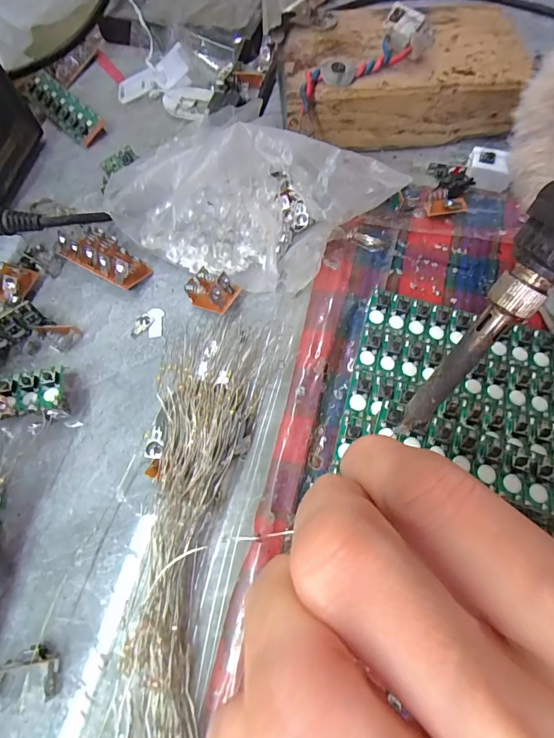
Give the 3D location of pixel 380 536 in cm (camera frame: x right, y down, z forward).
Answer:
(1.5, 2.4, 6.1)

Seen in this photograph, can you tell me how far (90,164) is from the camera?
0.264 meters

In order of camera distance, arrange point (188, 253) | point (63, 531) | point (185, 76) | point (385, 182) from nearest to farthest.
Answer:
point (63, 531) < point (385, 182) < point (188, 253) < point (185, 76)

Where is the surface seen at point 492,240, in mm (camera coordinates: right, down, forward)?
(120, -71, 233)

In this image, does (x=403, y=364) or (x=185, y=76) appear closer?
(x=403, y=364)

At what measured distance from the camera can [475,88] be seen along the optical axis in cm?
23.7

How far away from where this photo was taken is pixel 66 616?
6.43 inches

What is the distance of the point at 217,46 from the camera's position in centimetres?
30.0

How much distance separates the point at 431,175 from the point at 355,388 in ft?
0.526

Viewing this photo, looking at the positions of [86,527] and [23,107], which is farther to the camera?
[23,107]

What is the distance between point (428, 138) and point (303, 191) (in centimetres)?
12.2

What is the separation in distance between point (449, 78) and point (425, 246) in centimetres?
9.8

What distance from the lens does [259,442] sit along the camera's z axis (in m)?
0.192

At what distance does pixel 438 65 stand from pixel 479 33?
0.144 feet

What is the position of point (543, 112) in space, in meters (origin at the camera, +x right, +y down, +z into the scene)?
(0.108, -0.105, 0.171)

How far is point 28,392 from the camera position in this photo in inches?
7.27

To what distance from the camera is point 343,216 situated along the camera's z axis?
20.6 cm

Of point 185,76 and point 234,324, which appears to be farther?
point 185,76

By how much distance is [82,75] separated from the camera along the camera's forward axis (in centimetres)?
30.1

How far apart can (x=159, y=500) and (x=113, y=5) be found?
0.356m

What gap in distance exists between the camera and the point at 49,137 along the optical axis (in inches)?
10.81

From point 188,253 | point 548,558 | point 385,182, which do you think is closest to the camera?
point 548,558

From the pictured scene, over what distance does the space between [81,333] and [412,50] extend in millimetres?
236
